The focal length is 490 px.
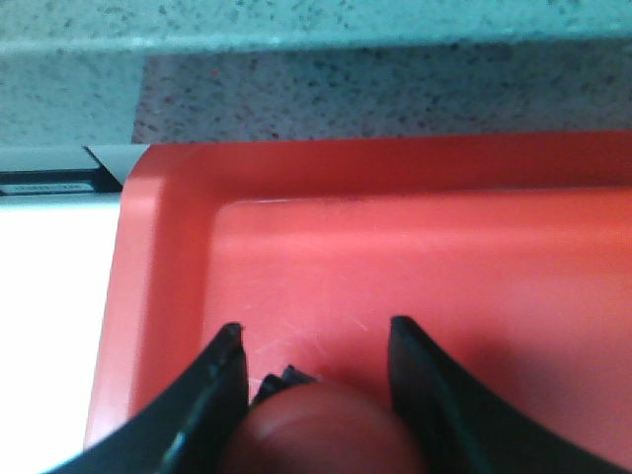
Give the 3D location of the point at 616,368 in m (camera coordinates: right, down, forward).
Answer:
(0.102, 0.048, 0.164)

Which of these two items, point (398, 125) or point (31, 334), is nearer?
point (398, 125)

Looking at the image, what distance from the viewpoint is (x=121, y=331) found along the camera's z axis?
0.148 metres

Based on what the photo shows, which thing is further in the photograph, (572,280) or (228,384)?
(572,280)

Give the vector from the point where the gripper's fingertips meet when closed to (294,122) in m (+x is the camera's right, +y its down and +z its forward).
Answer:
(-0.008, -0.060, 0.015)

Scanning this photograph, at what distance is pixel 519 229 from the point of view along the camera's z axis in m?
0.183

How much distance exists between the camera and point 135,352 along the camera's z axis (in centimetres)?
14.6

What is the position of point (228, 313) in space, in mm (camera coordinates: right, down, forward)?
(-31, 32, 178)

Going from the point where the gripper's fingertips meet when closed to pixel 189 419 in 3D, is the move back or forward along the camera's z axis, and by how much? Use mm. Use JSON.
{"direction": "back", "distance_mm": 42}

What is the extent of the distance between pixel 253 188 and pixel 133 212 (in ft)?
0.150

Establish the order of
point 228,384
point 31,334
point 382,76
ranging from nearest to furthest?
point 228,384 < point 382,76 < point 31,334

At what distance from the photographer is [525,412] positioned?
6.31 inches

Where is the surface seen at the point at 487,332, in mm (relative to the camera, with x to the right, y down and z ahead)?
(61, 37, 171)

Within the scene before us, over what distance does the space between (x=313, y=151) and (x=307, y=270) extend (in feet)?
0.147

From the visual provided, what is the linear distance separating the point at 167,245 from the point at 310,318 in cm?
5.6

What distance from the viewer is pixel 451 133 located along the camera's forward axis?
0.452 feet

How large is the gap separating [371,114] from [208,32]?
46 mm

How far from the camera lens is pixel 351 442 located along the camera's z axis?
0.084 meters

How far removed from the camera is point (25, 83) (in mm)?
118

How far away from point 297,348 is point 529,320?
0.082 metres

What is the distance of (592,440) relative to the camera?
15.6 centimetres

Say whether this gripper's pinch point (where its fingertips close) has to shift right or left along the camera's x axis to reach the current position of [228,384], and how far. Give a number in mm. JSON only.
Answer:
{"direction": "left", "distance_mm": 19}

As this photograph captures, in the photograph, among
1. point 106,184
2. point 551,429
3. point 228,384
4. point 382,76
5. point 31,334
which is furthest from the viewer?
point 106,184

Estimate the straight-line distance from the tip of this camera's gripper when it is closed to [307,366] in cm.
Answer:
5.6

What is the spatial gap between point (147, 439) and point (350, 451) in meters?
0.034

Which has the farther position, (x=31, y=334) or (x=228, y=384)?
(x=31, y=334)

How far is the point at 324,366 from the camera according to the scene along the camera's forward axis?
170 mm
